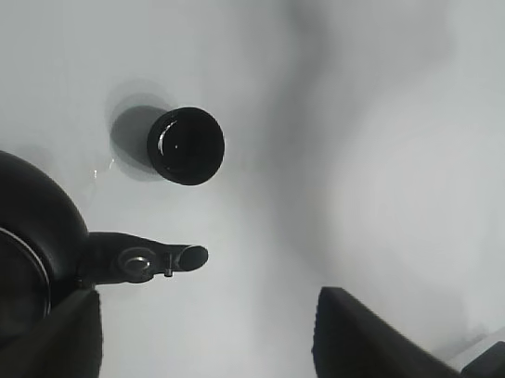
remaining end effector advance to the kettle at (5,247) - 6.4cm
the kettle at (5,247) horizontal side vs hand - Left
